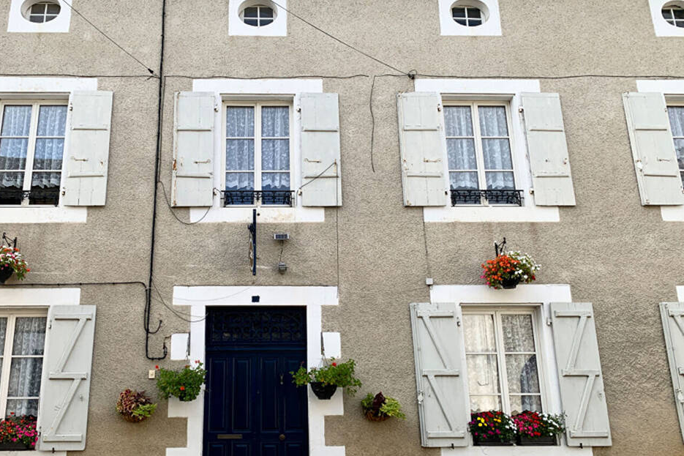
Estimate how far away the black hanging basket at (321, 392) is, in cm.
621.9
